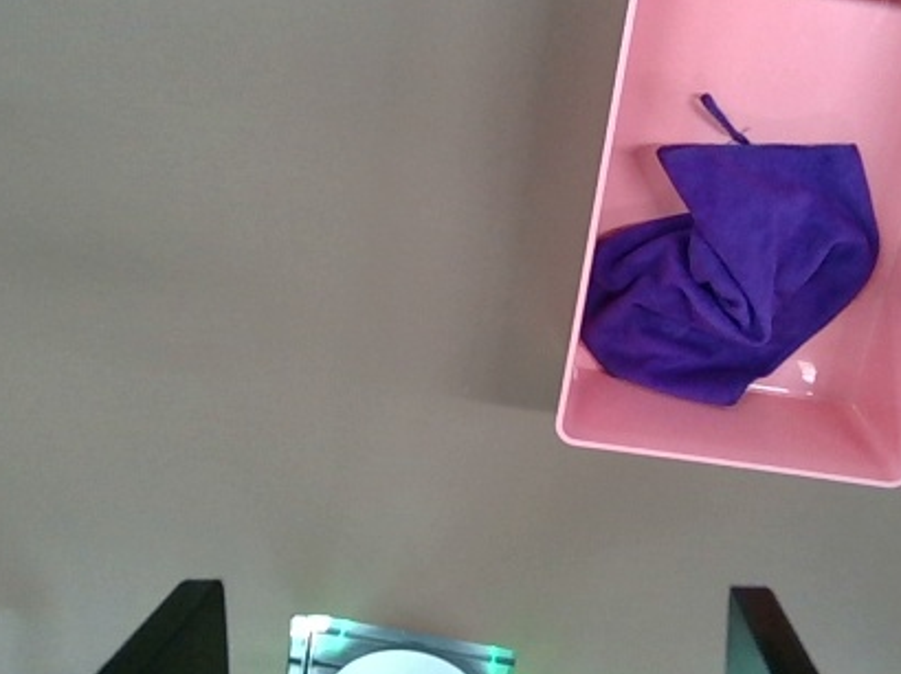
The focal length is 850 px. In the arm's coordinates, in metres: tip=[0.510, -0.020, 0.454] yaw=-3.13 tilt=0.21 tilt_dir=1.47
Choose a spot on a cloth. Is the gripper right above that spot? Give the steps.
Cloth: pixel (735, 268)
Where the gripper would land: (534, 168)
Offset right in the image ≈ 0.131 m
Offset up in the image ≈ -0.056 m
Image right, in the arm's axes = (cos(yaw), sin(yaw)) = (cos(-3.13), sin(-3.13)) = (-1.000, -0.012)
Image up, in the arm's axes = (-sin(yaw), cos(yaw)) = (0.012, -1.000)
Move = offset right * image right + offset up * image up = 0.131 * (-1.000, -0.012) + (-0.056) * (0.012, -1.000) = (-0.132, 0.054) m
New position = tip + move = (0.510, -0.020) + (-0.132, 0.054) = (0.378, 0.034) m
Length of the move = sqrt((-0.132)^2 + 0.054^2) = 0.143 m
Lined up (within 0.02 m)? 0.143 >= 0.02, so no
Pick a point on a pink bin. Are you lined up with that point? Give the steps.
Pink bin: pixel (735, 448)
Where the gripper would land: (534, 168)
Offset right in the image ≈ 0.135 m
Offset up in the image ≈ -0.177 m
Image right, in the arm's axes = (cos(yaw), sin(yaw)) = (cos(-3.13), sin(-3.13)) = (-1.000, -0.012)
Image up, in the arm's axes = (-sin(yaw), cos(yaw)) = (0.012, -1.000)
Move = offset right * image right + offset up * image up = 0.135 * (-1.000, -0.012) + (-0.177) * (0.012, -1.000) = (-0.137, 0.175) m
New position = tip + move = (0.510, -0.020) + (-0.137, 0.175) = (0.373, 0.155) m
Length of the move = sqrt((-0.137)^2 + 0.175^2) = 0.222 m
Lined up (within 0.02 m)? 0.222 >= 0.02, so no
